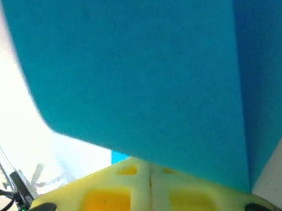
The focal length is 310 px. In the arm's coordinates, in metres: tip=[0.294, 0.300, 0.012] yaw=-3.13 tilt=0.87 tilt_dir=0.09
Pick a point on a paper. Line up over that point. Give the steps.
Paper: at (133, 38)
Going straight down, the gripper lands at: (161, 163)
Offset right in the picture ≈ 0.005 m, after correcting for the viewing angle (in raw pixels, the point is left of the landing spot)
Offset up in the picture ≈ 0.049 m
Picture right, in the arm's axes = (cos(yaw), sin(yaw)) = (cos(-3.13), sin(-3.13)) = (-1.000, -0.012)
Picture up, in the arm's axes = (-sin(yaw), cos(yaw)) = (0.012, -1.000)
Move = offset right × picture right + offset up × picture up = 0.005 × (-1.000, -0.012) + 0.049 × (0.012, -1.000) = (-0.004, -0.049) m
Target = tip + move = (0.294, 0.300) + (-0.004, -0.049) = (0.290, 0.251) m
Length of the move = √((-0.004)² + (-0.049)²) = 0.049 m
Lined up before the move (within 0.02 m)? 0.049 ≥ 0.02, so no
